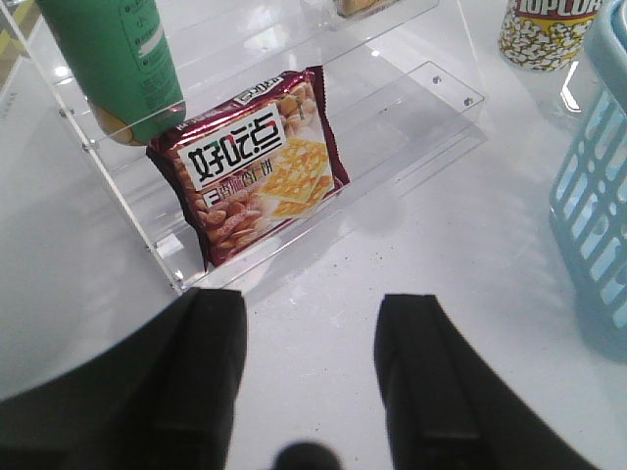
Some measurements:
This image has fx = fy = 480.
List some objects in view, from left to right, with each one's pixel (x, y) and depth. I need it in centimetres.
1. green can: [118, 52]; 29.9 cm
2. red snack package: [264, 160]; 36.8 cm
3. clear acrylic shelf: [385, 118]; 51.7 cm
4. brown patterned can: [545, 35]; 51.2 cm
5. blue plastic basket: [589, 192]; 36.0 cm

